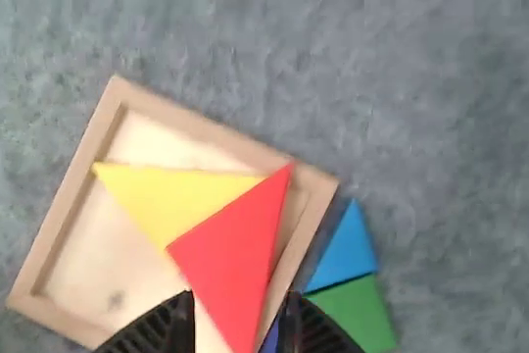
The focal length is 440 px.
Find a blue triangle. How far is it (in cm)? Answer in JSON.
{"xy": [348, 259], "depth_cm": 21.0}
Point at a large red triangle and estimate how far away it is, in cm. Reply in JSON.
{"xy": [224, 255], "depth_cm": 21.7}
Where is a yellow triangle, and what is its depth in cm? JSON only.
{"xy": [168, 201], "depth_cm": 22.4}
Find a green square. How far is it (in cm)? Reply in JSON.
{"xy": [355, 304], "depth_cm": 20.8}
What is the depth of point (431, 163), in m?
0.217
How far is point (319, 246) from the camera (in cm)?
21.9
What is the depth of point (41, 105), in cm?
23.5
